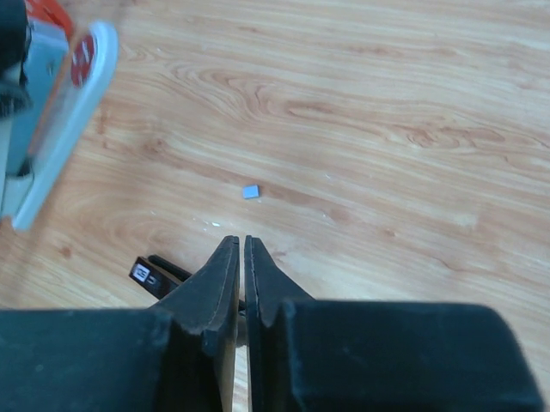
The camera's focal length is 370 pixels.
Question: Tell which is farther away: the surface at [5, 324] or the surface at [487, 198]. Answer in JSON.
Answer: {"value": "surface at [487, 198]"}

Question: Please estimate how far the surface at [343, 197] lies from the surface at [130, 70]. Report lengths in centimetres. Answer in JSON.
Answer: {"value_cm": 31.8}

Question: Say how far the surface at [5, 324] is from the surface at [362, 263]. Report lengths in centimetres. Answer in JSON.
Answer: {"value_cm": 35.0}

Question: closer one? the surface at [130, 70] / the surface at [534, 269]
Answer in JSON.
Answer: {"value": "surface at [534, 269]"}

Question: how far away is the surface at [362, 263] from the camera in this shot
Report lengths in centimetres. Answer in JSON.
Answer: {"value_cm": 36.1}

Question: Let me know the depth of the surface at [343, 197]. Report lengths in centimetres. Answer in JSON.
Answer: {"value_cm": 37.6}

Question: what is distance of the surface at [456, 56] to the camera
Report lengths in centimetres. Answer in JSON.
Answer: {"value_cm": 38.0}

